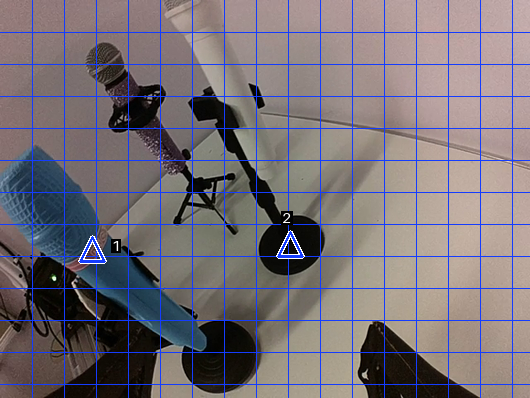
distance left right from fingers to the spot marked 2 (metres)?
0.054 right

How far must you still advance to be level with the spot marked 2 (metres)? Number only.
0.311

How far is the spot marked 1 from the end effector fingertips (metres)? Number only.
0.110

